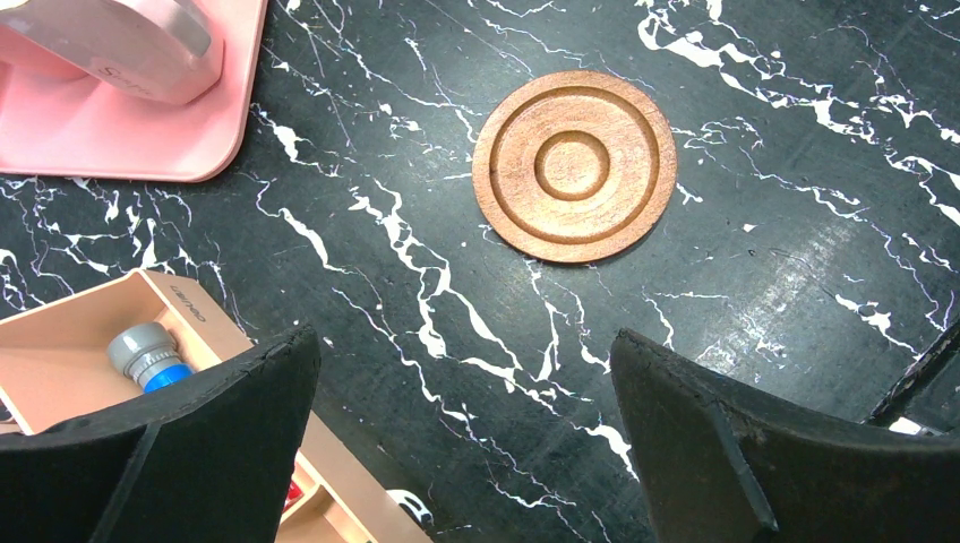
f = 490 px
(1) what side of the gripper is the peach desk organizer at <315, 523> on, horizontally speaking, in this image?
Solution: left
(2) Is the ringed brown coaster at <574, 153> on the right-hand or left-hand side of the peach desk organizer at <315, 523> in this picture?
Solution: right
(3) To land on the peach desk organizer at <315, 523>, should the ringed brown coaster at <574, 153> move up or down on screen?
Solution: down
